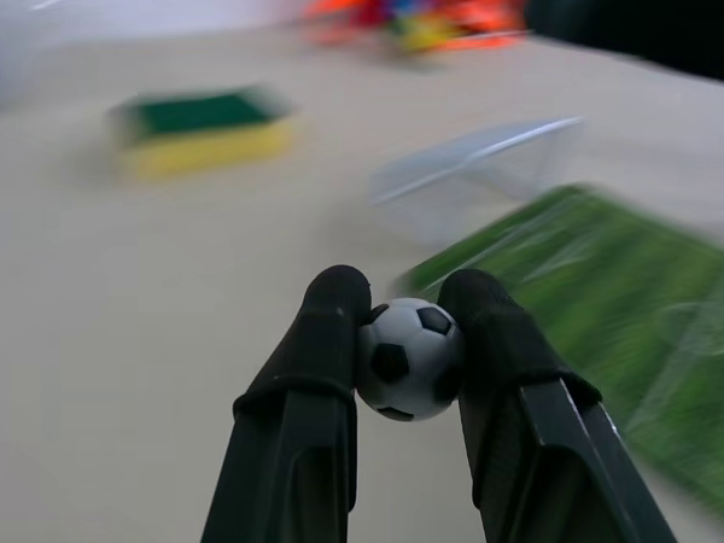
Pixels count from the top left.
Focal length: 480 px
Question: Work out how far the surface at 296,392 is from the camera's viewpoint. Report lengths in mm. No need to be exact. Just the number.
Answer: 62

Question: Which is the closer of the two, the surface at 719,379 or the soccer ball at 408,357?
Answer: soccer ball at 408,357

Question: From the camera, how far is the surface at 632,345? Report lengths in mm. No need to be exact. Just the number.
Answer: 220

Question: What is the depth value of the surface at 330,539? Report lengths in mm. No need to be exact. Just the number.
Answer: 65

